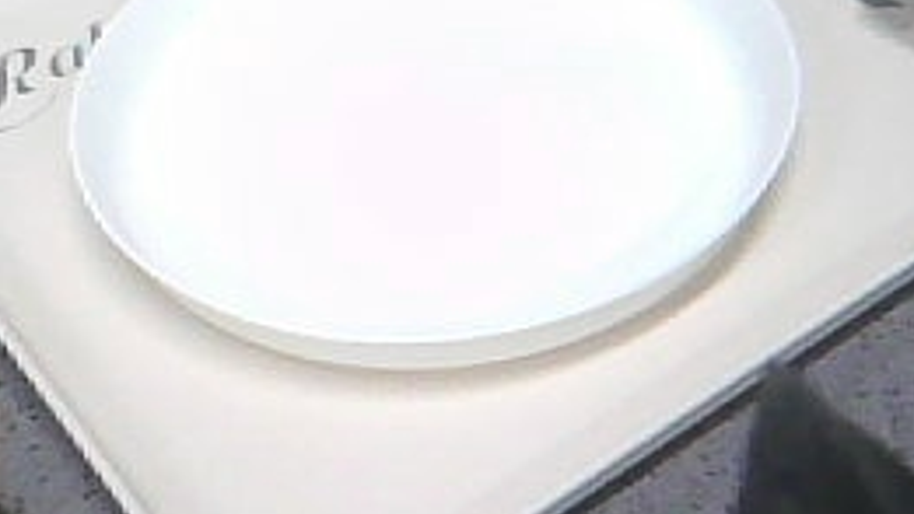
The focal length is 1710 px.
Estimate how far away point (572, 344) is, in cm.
38.7
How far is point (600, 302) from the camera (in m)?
0.38
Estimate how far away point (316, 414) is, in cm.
37.9
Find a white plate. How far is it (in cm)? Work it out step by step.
Location: (414, 120)
Edges: (71, 122), (793, 122)
Size in pixels = 793 - 71 = 722 px
Physical size ~ 18.0 cm
Depth = focal length * physical size / size in pixels = 1710 * 18.0 / 722 = 42.6 cm
